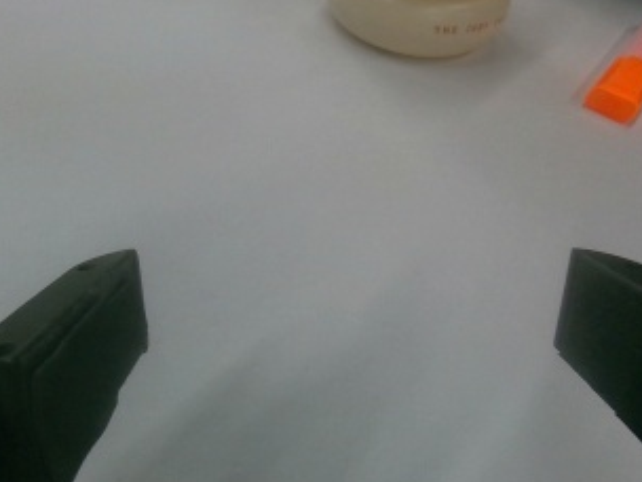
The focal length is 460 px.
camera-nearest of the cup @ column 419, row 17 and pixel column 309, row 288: Pixel column 309, row 288.
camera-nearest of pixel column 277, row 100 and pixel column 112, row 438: Pixel column 112, row 438.
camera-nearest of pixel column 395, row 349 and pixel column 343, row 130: Pixel column 395, row 349.
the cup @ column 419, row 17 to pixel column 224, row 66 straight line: 9.9cm.
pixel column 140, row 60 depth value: 22.3cm.
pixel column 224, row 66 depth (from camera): 22.7cm.
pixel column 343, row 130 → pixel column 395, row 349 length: 10.5cm.
